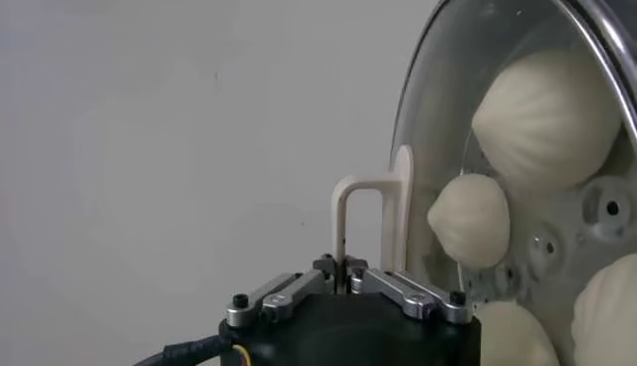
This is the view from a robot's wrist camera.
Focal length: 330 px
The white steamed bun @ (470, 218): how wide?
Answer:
About 59 mm, judging by the image.
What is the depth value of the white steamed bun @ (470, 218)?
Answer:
It's 250 mm away.
